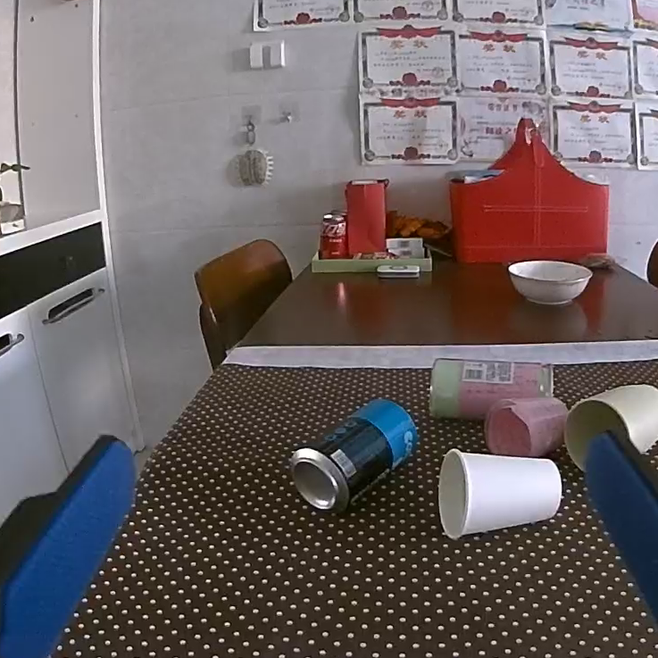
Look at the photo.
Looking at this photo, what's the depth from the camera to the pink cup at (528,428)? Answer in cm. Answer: 48.3 centimeters
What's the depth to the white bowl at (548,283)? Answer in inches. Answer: 38.8 inches
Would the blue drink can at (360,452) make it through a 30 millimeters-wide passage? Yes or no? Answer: No
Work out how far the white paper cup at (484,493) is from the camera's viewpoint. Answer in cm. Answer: 38.6 centimeters
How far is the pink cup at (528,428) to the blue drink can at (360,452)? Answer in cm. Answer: 16.1 centimeters
